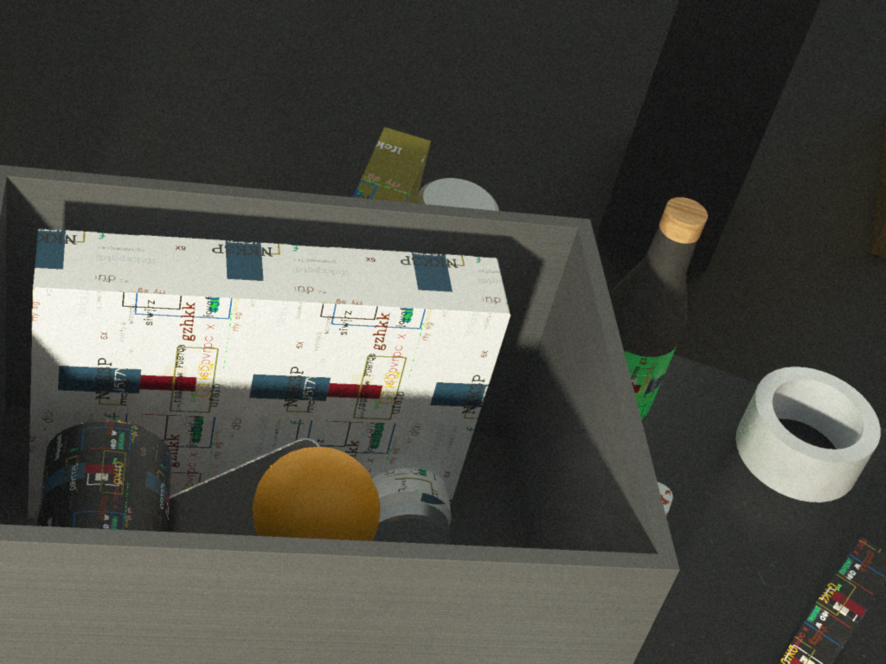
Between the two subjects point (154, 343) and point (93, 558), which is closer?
point (93, 558)

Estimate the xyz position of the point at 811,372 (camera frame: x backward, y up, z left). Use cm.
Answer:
(-126.3, -3.3, -30.3)

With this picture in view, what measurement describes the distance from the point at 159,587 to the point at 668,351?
1.541 ft

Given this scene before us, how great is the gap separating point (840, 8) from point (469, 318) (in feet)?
9.196

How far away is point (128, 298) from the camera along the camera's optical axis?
36.39 inches

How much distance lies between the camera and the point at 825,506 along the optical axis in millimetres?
1224

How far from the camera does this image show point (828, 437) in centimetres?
128.0

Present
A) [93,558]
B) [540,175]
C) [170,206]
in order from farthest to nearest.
[540,175]
[170,206]
[93,558]

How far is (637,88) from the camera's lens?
10.212ft

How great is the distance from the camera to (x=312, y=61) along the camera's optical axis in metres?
2.953

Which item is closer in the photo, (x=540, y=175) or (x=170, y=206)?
(x=170, y=206)

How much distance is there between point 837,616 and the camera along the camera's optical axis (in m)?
1.027

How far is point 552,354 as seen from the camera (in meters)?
1.094

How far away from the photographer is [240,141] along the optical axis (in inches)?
107.55

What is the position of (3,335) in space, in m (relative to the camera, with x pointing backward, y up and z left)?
(-1.055, -0.002, 0.301)

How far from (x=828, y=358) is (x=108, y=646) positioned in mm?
1969

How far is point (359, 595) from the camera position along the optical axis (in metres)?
0.840

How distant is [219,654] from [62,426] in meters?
0.214

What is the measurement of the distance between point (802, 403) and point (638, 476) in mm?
419

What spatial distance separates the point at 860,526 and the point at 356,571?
543mm

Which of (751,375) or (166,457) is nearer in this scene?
(166,457)

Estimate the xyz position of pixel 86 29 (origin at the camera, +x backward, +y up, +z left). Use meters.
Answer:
(-2.880, 0.567, 0.669)

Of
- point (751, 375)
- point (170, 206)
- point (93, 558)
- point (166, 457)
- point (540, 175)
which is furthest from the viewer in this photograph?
point (540, 175)
